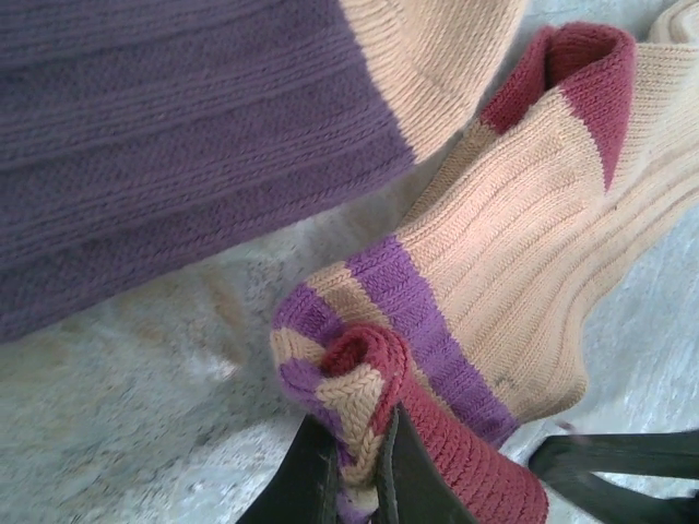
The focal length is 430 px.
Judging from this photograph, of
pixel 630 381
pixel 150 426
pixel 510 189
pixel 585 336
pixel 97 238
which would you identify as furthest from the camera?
pixel 630 381

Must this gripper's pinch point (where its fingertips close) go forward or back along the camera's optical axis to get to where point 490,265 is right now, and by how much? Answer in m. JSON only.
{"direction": "forward", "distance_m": 0.023}

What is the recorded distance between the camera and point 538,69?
0.383 ft

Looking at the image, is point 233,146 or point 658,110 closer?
point 233,146

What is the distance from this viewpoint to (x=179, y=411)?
89 millimetres

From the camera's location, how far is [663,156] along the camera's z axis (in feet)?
0.503

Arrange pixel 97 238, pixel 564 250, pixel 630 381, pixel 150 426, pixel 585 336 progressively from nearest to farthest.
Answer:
pixel 97 238 → pixel 150 426 → pixel 564 250 → pixel 585 336 → pixel 630 381

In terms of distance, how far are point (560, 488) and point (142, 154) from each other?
137 mm

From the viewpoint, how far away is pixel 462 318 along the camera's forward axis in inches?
4.64

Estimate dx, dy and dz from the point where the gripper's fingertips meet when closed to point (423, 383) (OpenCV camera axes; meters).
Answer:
(0.019, 0.000, 0.022)

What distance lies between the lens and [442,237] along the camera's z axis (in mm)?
103

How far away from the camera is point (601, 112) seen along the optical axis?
0.351 feet

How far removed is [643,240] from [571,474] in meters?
0.098

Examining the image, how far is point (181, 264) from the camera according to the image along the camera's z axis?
0.237 feet

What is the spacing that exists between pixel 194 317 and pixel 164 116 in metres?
0.040

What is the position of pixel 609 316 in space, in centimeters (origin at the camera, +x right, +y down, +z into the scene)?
(10.9, 2.2, 17.7)

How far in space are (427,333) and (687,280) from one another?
18.0 cm

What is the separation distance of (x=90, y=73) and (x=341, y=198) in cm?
4.4

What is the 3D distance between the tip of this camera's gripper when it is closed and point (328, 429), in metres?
0.019

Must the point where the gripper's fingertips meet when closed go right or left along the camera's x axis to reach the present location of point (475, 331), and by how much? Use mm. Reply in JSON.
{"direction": "right", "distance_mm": 35}

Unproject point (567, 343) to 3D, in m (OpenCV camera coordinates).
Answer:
(0.074, 0.027, 0.144)

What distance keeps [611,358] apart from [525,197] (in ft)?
0.375

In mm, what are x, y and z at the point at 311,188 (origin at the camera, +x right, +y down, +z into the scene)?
(-7, -14, 79)

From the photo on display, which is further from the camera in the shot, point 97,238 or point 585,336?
point 585,336

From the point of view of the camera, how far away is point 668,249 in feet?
0.634

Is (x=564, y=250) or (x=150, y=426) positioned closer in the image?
(x=150, y=426)

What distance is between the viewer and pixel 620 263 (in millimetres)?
162
